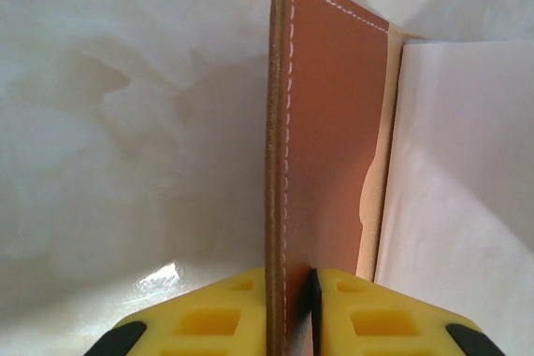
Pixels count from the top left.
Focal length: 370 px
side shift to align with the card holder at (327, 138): 7 millimetres to the right
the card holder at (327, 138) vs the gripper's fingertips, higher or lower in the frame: higher
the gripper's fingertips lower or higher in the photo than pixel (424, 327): higher
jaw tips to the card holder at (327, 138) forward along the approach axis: 8 millimetres
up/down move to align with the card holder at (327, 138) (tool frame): 37 millimetres up
